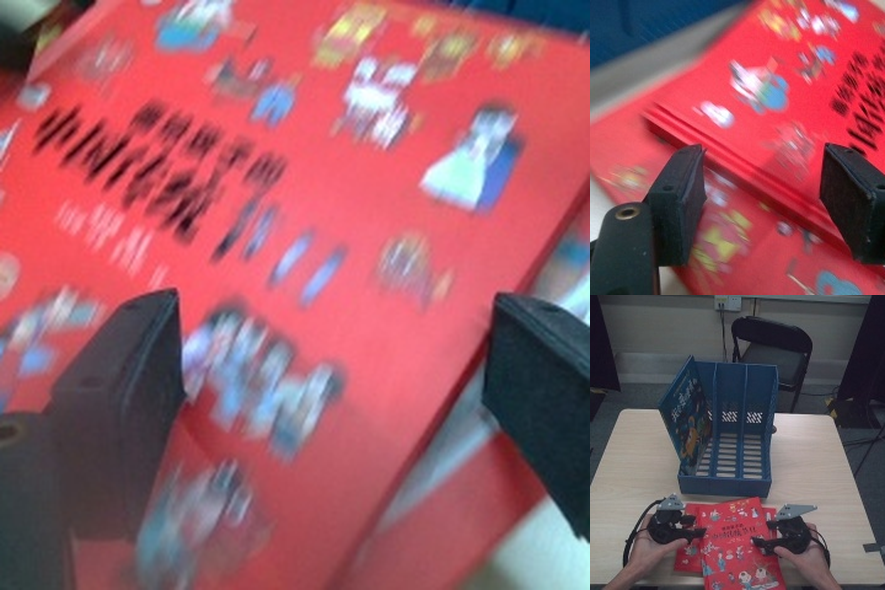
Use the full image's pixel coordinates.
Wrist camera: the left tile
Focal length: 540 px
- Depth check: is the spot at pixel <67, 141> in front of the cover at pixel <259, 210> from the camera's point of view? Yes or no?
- No
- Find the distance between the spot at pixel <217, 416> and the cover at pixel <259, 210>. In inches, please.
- 1.9 inches
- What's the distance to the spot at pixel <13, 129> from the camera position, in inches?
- 6.4 inches
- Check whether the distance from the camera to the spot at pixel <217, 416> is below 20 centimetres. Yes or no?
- Yes
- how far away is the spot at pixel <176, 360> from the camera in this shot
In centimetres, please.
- 8.8 centimetres
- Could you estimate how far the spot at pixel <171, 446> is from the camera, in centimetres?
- 9.1 centimetres
